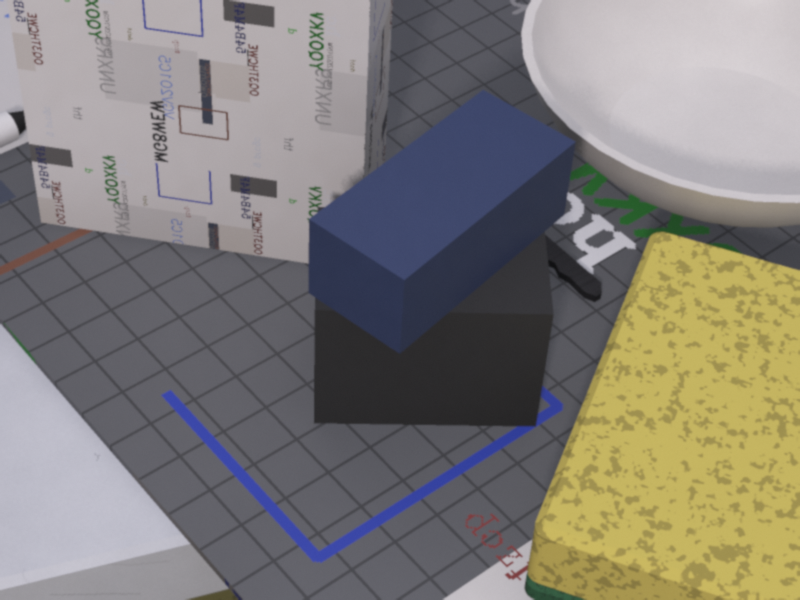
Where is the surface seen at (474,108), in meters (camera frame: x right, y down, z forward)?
(0.019, -0.048, 0.418)

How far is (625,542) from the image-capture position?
37.7 cm

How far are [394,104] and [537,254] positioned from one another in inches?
4.80

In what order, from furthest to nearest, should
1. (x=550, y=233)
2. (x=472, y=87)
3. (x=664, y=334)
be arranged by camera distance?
(x=472, y=87)
(x=550, y=233)
(x=664, y=334)

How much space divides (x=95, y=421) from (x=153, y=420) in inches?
0.58

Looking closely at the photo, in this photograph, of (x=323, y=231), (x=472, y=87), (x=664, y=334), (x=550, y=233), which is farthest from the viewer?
(x=472, y=87)

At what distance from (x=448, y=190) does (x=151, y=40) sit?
89mm

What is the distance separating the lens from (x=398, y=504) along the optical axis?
41.6 cm

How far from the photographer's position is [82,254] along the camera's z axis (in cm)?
47.2

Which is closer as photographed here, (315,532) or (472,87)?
(315,532)

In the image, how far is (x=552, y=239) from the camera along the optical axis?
485mm

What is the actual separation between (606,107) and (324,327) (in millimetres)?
154

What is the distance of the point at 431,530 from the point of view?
1.349 ft

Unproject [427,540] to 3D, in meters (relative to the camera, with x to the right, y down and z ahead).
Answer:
(0.007, 0.059, 0.409)

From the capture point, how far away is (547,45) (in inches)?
19.87

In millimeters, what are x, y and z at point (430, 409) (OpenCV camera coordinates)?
(8, 28, 430)

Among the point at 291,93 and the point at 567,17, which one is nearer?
the point at 291,93

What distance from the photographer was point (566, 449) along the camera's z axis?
397mm

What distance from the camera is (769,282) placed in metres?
0.437

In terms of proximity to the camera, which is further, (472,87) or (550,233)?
(472,87)

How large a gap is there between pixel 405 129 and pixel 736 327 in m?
0.137

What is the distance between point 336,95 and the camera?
427mm
